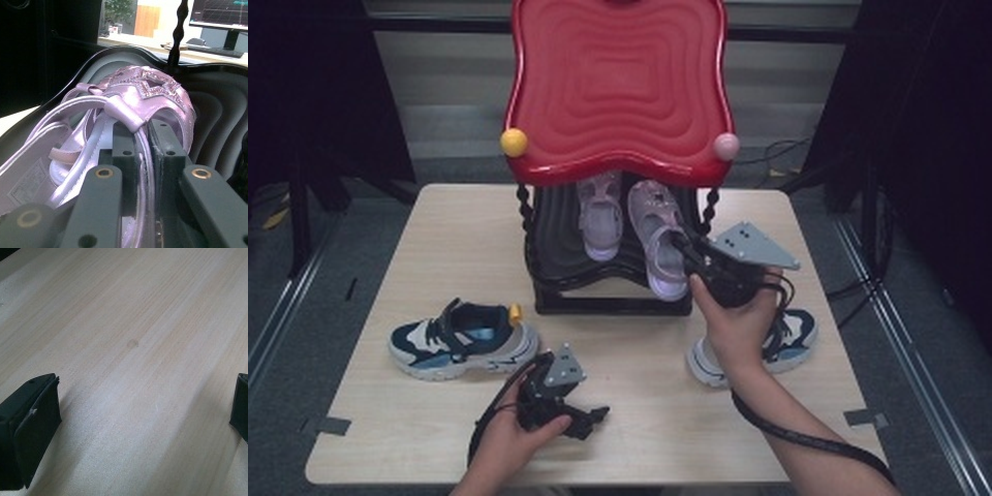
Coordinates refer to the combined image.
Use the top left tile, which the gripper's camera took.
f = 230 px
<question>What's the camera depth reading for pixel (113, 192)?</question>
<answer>6.3 centimeters.</answer>
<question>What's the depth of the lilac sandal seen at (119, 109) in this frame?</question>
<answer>10.4 centimeters.</answer>
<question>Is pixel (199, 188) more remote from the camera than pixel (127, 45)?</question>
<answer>No.</answer>
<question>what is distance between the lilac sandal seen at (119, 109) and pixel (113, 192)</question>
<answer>4.9 centimeters.</answer>
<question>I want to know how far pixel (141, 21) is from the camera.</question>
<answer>287.5 centimeters.</answer>
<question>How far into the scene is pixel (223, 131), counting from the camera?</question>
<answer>25.5 centimeters.</answer>
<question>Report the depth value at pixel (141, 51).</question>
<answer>36.0 centimeters.</answer>
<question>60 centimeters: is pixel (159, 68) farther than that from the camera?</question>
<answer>No.</answer>
